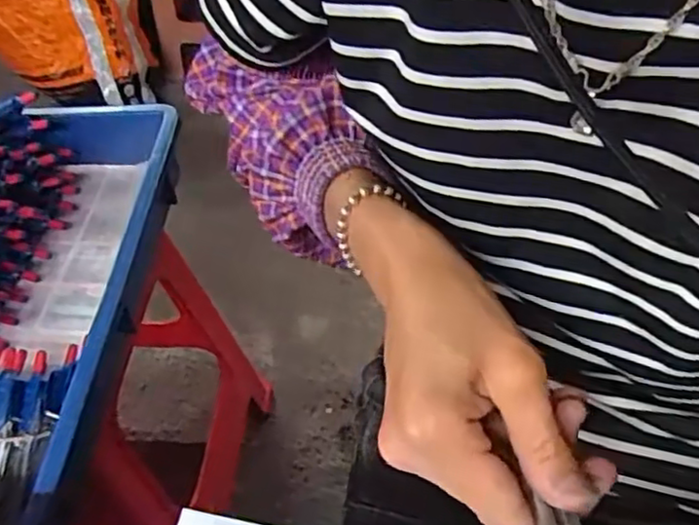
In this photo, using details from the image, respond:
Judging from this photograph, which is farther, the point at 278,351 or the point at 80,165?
the point at 278,351

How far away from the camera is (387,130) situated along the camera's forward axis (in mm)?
306

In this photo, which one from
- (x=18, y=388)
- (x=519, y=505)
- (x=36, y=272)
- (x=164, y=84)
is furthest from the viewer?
(x=164, y=84)

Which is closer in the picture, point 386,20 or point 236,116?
point 386,20

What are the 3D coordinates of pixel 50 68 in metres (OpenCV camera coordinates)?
(-0.606, -0.393, 1.347)

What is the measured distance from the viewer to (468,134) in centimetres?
28.7

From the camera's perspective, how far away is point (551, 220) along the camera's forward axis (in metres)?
0.293

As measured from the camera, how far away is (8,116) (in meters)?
0.609

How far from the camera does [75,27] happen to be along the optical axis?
1.356 meters

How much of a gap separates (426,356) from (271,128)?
0.172 meters

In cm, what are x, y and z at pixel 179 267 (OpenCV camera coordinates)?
(-19.0, 0.4, 75.9)

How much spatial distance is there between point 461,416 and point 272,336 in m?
0.852

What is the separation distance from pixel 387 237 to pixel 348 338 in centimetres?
78.2

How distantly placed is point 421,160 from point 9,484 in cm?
35.8

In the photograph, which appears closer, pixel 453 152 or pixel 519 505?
pixel 519 505

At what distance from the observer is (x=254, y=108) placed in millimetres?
379

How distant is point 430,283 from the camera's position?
27.6 cm

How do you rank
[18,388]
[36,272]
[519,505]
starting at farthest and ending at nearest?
[36,272] → [18,388] → [519,505]

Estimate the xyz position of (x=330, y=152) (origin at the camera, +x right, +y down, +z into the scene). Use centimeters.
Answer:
(-1.0, -5.8, 35.1)

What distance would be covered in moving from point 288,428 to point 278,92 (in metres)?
0.707

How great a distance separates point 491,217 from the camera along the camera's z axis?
0.311 metres

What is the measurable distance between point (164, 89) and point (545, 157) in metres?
1.291

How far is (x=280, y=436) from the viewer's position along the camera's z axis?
39.03 inches
